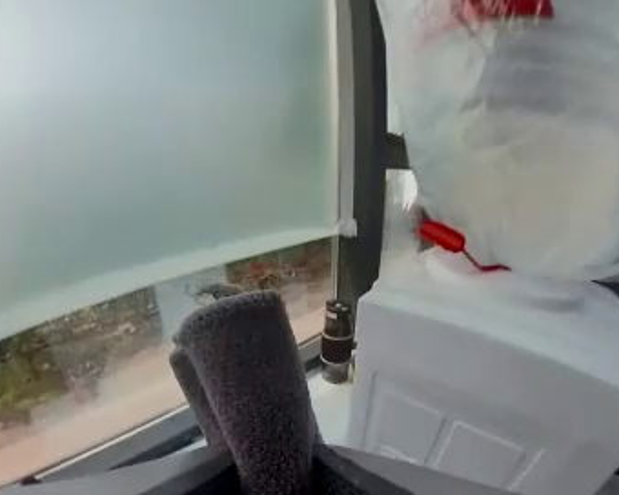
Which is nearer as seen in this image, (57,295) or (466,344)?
(466,344)

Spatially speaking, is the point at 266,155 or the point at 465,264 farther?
the point at 266,155

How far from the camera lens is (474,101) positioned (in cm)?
19.7

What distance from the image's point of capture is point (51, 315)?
355mm

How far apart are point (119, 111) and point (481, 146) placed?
1.788 feet

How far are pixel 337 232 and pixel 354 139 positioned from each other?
27.8 cm

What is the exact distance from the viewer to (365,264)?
0.858 metres

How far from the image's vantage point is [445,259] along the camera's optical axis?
0.928 ft

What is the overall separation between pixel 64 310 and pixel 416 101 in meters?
0.596

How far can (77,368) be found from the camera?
437 millimetres

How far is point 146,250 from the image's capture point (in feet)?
1.604

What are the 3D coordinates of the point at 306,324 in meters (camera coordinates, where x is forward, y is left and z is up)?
(0.920, 0.007, -0.264)

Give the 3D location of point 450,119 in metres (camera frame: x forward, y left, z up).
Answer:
(0.220, -0.117, 0.110)

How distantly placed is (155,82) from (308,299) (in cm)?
74.5

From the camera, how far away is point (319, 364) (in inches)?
32.19

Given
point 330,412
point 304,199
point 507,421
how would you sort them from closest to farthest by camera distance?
point 507,421 → point 330,412 → point 304,199

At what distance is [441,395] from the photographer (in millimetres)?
215

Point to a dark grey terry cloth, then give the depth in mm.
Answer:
(252, 401), 74 mm
